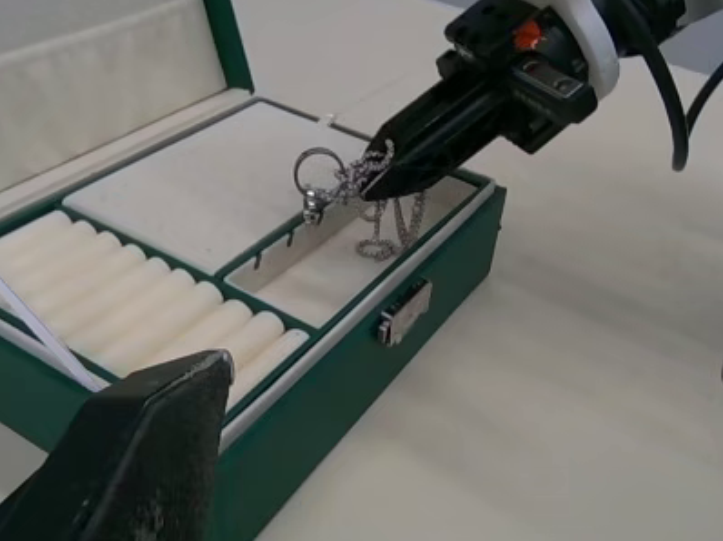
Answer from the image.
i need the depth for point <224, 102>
16.4 in.
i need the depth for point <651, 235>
17.2 in.
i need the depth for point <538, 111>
11.6 in.
